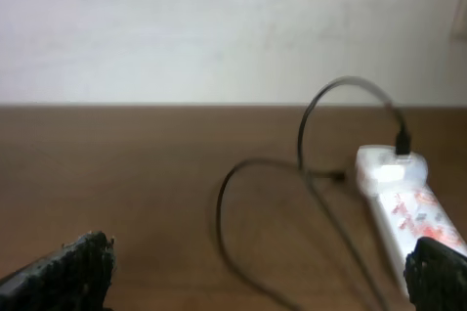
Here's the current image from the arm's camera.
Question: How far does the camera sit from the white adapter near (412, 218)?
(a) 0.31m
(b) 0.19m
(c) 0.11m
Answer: (a) 0.31m

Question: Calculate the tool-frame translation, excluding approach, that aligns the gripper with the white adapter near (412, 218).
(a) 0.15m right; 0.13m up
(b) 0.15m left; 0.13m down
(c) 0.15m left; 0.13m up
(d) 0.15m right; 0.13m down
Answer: (d) 0.15m right; 0.13m down

